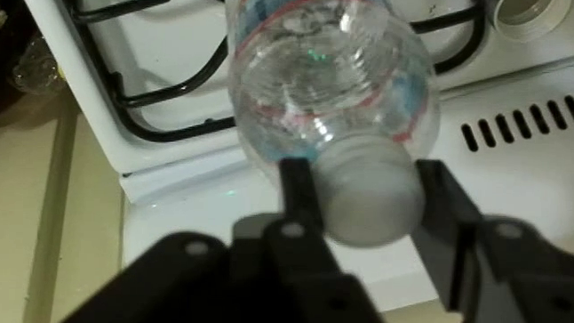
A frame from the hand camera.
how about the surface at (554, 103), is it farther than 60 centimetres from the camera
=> No
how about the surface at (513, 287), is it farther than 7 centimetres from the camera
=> Yes
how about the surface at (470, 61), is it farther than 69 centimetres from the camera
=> No
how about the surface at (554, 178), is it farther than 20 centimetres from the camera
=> Yes
